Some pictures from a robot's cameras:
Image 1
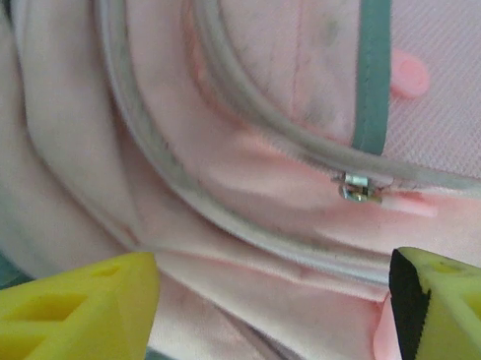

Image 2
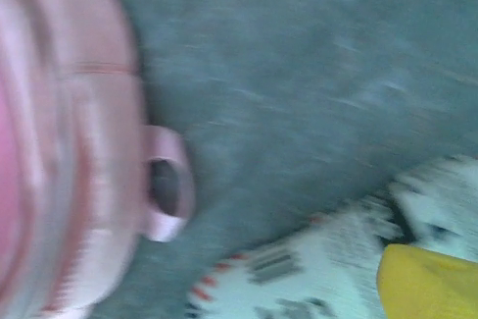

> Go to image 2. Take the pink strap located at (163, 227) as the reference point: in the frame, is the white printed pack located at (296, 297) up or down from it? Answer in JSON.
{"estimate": "down"}
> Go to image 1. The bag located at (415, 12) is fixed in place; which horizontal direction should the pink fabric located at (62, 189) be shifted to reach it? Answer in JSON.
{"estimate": "right"}
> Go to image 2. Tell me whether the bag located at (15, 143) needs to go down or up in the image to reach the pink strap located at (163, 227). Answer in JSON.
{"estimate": "down"}
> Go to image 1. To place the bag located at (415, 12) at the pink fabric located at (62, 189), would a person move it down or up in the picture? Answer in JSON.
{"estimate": "down"}
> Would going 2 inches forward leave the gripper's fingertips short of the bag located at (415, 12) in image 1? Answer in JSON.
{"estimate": true}
